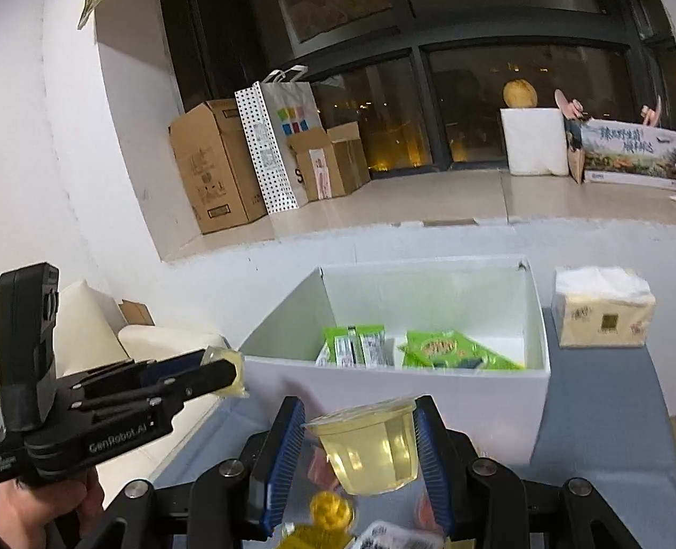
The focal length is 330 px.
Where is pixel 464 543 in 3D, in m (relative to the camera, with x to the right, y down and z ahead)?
(0.091, 0.191, 0.165)

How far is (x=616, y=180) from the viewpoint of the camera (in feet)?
1.785

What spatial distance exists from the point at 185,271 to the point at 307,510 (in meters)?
0.764

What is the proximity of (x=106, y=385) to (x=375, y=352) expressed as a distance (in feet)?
0.981

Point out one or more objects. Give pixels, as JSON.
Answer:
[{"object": "long printed carton", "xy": [627, 152]}]

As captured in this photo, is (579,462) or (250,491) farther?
(579,462)

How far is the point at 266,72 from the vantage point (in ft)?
3.830

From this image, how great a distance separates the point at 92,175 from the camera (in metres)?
0.865

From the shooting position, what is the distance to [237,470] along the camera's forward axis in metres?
0.068

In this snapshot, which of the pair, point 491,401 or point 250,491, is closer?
point 250,491

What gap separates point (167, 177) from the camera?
2.971ft

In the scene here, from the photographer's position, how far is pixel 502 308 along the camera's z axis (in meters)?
0.377

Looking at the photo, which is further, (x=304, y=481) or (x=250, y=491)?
(x=304, y=481)

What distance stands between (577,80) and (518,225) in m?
0.697

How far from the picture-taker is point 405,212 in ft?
1.968

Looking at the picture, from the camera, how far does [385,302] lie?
1.464 ft

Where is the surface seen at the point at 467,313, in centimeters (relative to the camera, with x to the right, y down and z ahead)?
(16.7, 4.7, 40.0)

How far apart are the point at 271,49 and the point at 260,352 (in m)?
1.293
